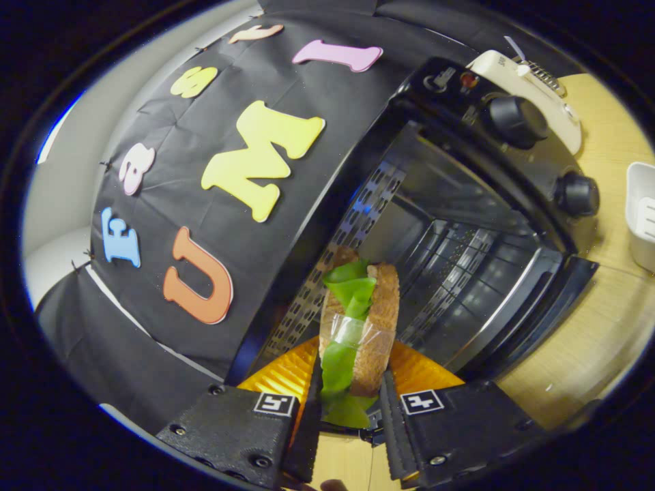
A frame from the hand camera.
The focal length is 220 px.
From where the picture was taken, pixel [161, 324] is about 677 millimeters away.
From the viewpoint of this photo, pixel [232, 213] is 579 millimeters away.
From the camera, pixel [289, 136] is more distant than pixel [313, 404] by 462 millimeters.
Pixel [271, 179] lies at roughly 554 millimeters from the camera.
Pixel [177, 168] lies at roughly 581 millimeters from the camera.
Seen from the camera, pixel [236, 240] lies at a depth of 588 millimeters.
